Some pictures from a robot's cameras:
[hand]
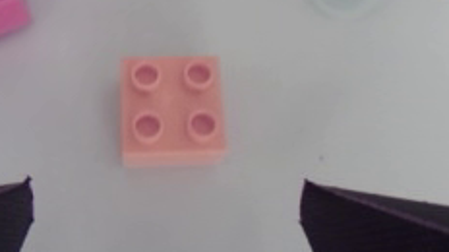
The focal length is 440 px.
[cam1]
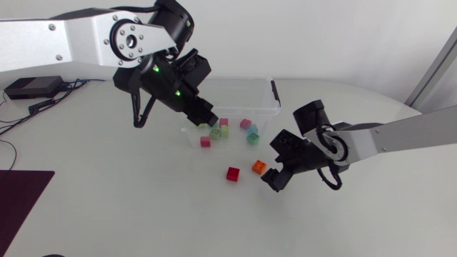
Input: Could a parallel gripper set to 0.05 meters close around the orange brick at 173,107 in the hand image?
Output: Yes.
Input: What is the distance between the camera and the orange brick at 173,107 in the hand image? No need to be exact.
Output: 0.13 meters.
